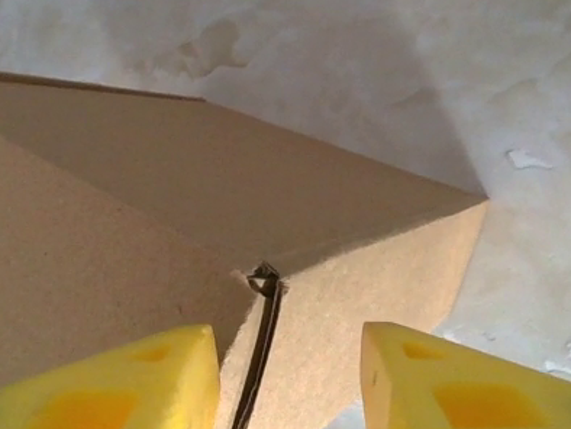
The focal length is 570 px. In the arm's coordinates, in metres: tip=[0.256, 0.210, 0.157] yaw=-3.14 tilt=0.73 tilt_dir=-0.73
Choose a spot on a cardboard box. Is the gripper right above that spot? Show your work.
Cardboard box: pixel (41, 223)
Spot straight below the gripper: (503, 229)
Gap right in the image ≈ -0.063 m
Gap up in the image ≈ 0.016 m
Image right, in the arm's axes = (cos(yaw), sin(yaw)) = (cos(-3.14), sin(-3.14)) = (-1.000, -0.002)
Image up, in the arm's axes = (-sin(yaw), cos(yaw)) = (0.002, -1.000)
Move = gap right × image right + gap up × image up = -0.063 × (-1.000, -0.002) + 0.016 × (0.002, -1.000) = (0.063, -0.016) m
Goal = tip + move = (0.256, 0.210) + (0.063, -0.016) = (0.319, 0.194) m
Length of the move = √(0.063² + (-0.016)²) = 0.065 m
Lined up (within 0.02 m)? 0.065 ≥ 0.02, so no
